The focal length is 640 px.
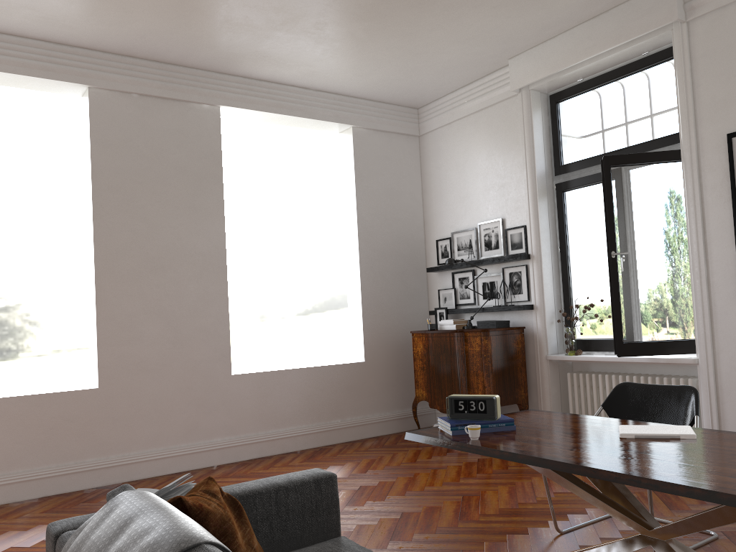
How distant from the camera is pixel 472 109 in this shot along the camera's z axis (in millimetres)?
7259

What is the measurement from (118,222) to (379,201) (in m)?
3.05

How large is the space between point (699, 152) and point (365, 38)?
309cm

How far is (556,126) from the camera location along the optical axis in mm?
6650

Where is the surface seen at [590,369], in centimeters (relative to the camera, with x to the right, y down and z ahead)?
(227, 81, 651)

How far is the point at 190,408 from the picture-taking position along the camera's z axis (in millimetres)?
6234

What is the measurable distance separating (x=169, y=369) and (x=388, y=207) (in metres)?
3.23

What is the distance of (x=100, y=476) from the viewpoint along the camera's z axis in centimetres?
572

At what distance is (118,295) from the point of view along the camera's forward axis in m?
5.93

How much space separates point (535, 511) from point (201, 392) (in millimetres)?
3440

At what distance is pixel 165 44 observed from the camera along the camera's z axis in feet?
19.3

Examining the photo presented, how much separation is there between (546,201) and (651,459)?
4.44 meters

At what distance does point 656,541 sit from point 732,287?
2.95 meters

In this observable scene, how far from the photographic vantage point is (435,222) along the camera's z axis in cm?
789

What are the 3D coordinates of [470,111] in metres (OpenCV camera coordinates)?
(1.17, -2.05, 7.29)

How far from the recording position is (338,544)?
2822 mm

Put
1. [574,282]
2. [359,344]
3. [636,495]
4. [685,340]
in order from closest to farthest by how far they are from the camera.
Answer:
[636,495] < [685,340] < [574,282] < [359,344]

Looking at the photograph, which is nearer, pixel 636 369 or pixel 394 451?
pixel 636 369

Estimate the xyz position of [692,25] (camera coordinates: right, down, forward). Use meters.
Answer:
(2.64, -2.15, 5.19)

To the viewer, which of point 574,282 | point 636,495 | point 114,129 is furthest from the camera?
point 574,282

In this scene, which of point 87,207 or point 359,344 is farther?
point 359,344

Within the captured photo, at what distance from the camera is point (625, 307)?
18.0 ft
